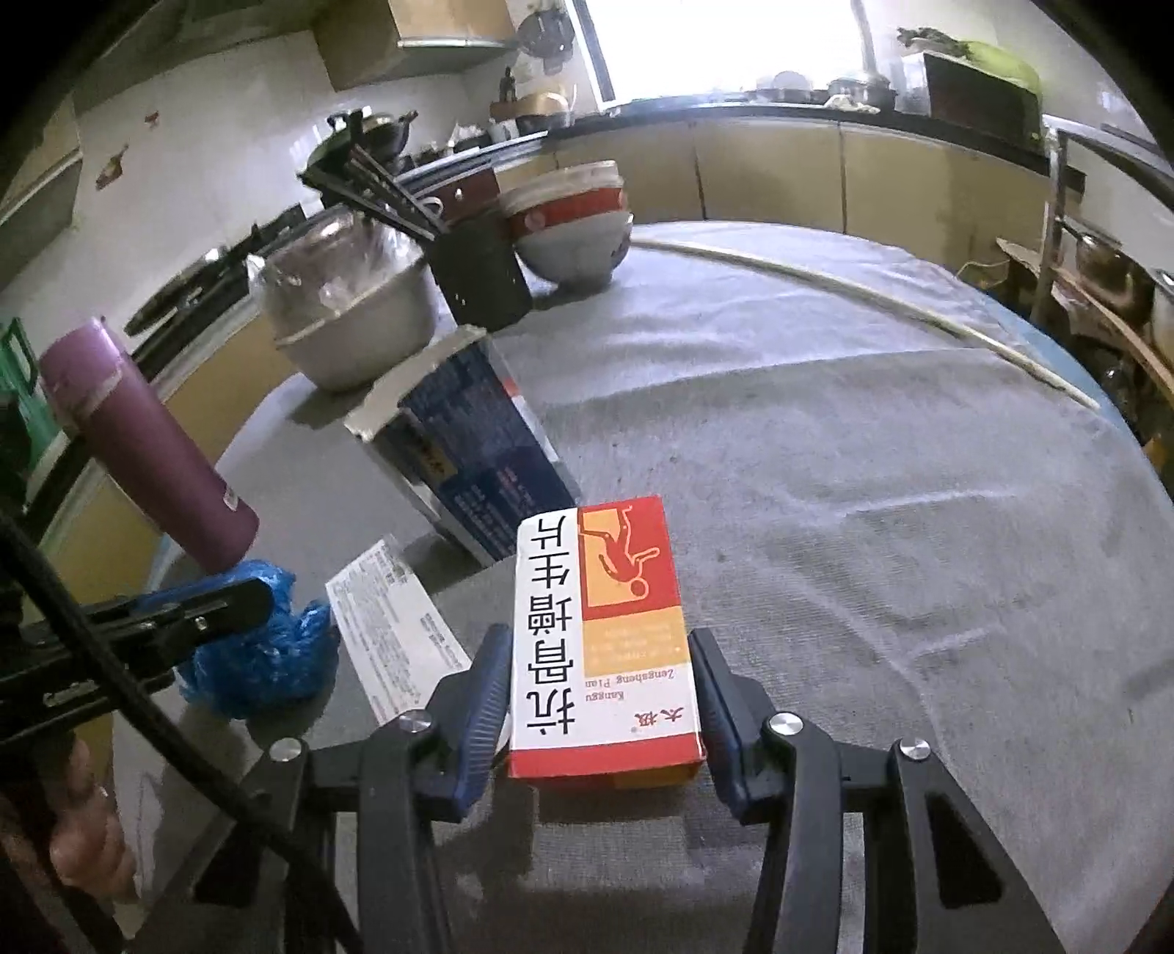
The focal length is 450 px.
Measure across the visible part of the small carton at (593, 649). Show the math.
Actual size ~ 4.4 cm
Opposite edges: (513, 662), (686, 636)
Size in the image = sqrt((686 - 513)**2 + (662 - 636)**2) = 175 px
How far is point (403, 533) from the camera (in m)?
0.227
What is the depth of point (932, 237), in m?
0.831
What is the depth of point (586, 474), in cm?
22.2
